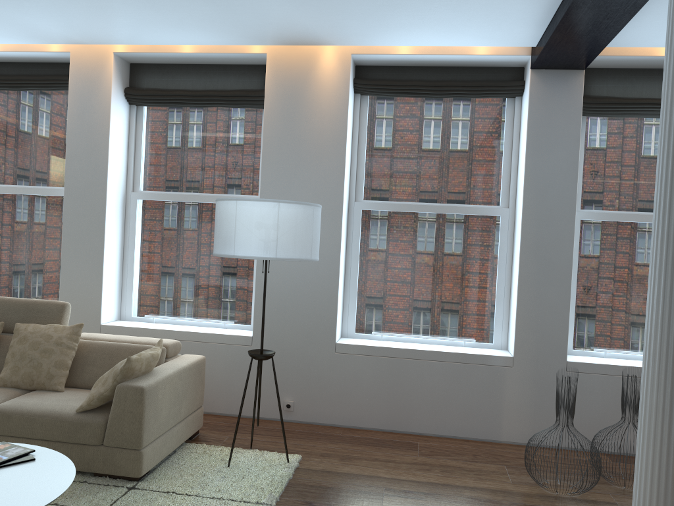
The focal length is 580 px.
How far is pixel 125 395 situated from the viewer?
342 cm

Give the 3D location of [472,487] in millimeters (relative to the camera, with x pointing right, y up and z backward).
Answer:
(851, -1470, -3656)

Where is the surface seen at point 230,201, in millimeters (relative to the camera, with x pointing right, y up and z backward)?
(-654, 314, -3590)

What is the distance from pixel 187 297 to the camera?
5.25 m

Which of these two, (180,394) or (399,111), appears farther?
(399,111)

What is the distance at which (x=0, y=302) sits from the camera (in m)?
4.34

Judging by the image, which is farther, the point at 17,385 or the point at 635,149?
the point at 635,149

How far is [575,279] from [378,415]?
194 cm

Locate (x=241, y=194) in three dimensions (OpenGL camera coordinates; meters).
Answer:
(-0.85, 0.52, -5.21)

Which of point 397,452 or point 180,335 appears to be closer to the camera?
point 397,452

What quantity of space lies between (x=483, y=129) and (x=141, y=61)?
10.0ft

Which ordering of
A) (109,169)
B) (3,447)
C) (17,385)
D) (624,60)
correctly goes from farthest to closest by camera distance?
(109,169), (624,60), (17,385), (3,447)

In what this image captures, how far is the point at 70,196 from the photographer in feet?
16.5

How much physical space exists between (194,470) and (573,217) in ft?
10.7

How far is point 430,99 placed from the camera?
16.3 ft

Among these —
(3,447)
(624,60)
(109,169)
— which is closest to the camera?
(3,447)

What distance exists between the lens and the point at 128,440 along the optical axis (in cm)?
342

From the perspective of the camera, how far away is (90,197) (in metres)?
5.01

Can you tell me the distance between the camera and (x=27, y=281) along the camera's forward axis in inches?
215

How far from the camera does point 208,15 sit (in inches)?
158

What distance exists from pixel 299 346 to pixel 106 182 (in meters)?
2.16

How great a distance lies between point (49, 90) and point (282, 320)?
307 cm

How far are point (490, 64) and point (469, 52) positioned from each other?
12.0 inches
